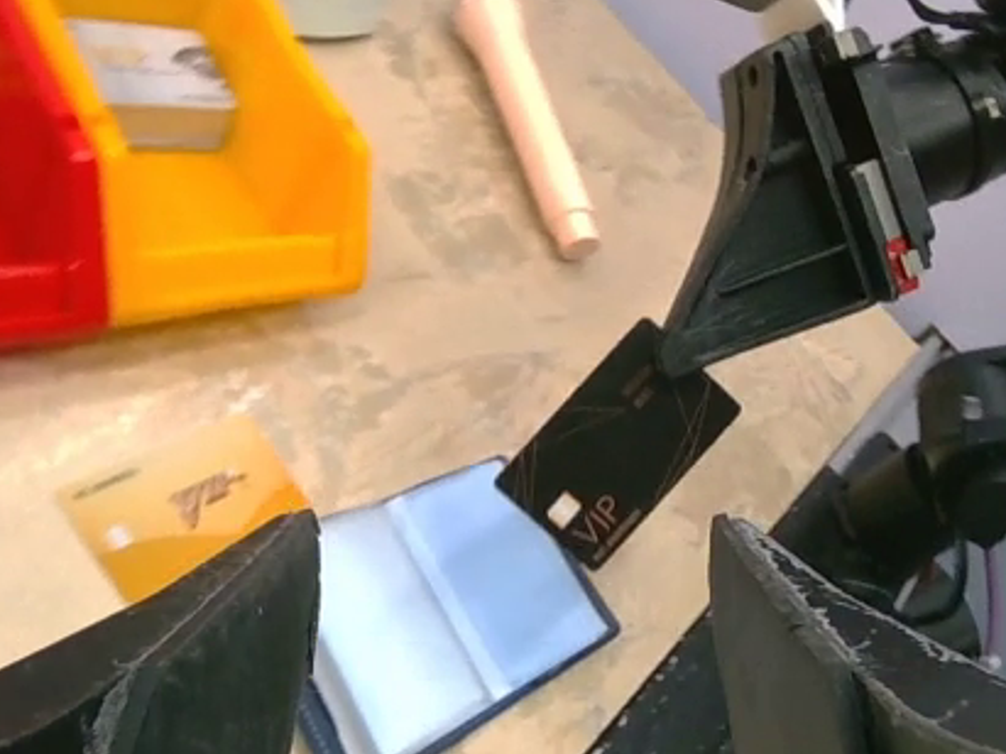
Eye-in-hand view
Q1. Sweeping across the picture rightward, which of the black card near (632,429) or the yellow-gold VIP card near (170,512) gets touched first?
A1. The yellow-gold VIP card.

Q2. If a sheet slid horizontally across the camera's lens and covered the yellow-gold VIP card near (170,512) before the black card near (632,429), which side did it come in from, right or left?
A2. Left.

